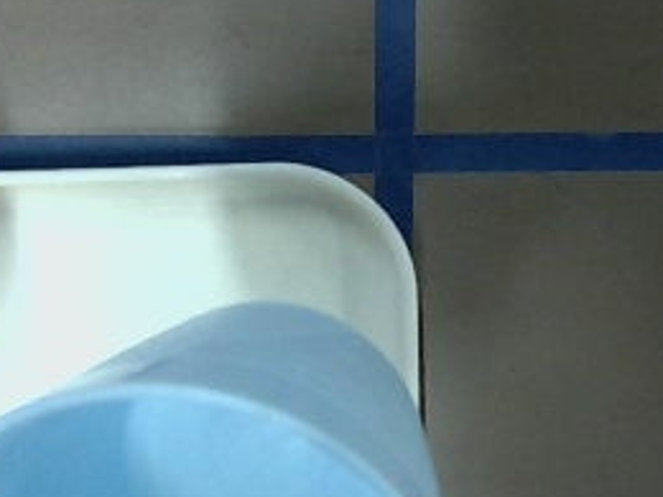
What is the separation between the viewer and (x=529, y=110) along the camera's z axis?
11.68 inches

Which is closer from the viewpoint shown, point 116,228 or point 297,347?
point 297,347

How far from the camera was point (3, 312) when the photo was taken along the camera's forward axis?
311 mm

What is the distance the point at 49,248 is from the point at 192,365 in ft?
0.50

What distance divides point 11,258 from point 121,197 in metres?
0.03

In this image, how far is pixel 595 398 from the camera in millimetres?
316

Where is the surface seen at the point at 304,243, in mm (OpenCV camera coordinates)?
(-7, -1, 304)

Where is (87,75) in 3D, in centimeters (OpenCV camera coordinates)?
(-6.1, -4.3, 29.7)

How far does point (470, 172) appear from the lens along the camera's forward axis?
30.1 cm

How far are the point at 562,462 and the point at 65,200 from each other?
0.15 metres

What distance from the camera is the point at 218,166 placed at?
0.30 m

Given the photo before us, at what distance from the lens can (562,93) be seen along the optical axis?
295 mm

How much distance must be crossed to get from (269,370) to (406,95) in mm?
143

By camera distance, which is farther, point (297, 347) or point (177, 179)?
point (177, 179)

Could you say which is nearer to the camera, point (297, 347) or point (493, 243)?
point (297, 347)

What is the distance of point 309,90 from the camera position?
297 mm

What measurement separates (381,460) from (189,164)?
0.534 ft

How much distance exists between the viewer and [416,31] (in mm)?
293

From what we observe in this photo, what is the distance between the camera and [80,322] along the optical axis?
312 mm

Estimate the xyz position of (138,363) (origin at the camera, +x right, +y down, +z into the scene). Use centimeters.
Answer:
(-2.7, 1.6, 17.1)

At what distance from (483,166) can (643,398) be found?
3.04 inches
